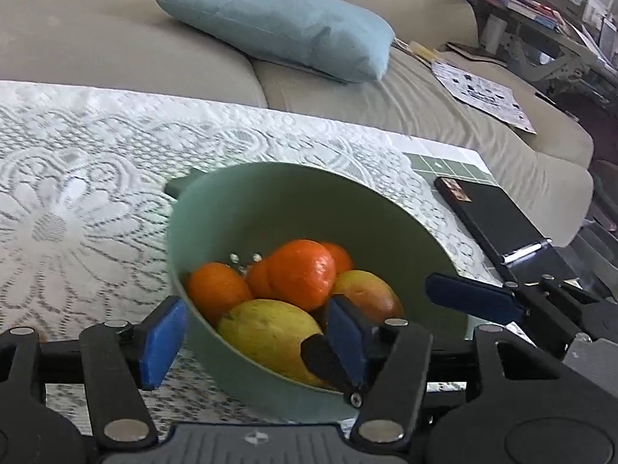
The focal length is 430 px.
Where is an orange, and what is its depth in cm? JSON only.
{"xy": [303, 270], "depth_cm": 25.9}
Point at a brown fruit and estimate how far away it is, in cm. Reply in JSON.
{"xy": [361, 286], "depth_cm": 27.3}
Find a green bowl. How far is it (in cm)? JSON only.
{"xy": [245, 210], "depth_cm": 32.2}
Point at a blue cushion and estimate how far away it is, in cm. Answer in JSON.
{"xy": [283, 24], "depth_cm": 74.1}
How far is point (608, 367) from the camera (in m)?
0.117
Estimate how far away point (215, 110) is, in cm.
56.9
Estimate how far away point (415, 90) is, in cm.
87.9
